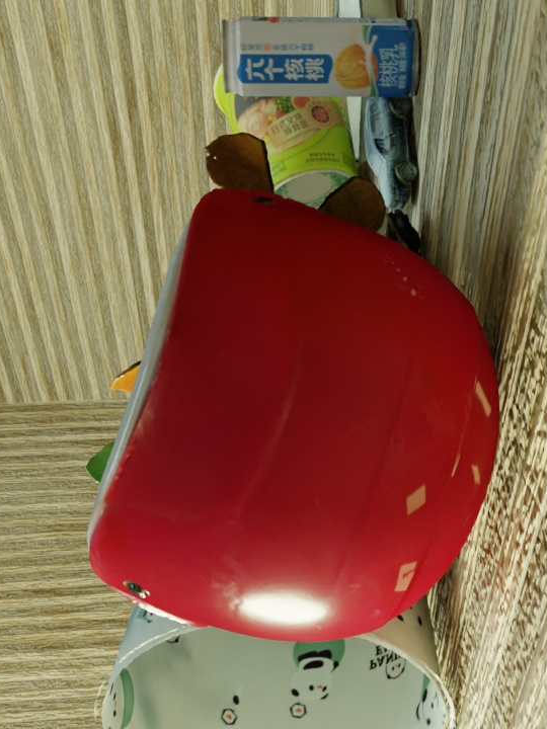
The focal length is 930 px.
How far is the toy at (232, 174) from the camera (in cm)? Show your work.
Opposite edges: (87, 468), (380, 204)
Physical size ≈ 24.4 cm
Apparent size = sqrt((380 - 87)^2 + (468 - 204)^2) = 394 px
Depth = focal length * physical size / apparent size = 930 * 24.4 / 394 = 57.6 cm
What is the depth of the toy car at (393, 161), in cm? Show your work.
Opposite edges: (385, 97), (395, 210)
Physical size ≈ 8.3 cm
Apparent size = sqrt((395 - 385)^2 + (210 - 97)^2) = 113 px
Depth = focal length * physical size / apparent size = 930 * 8.3 / 113 = 68.3 cm
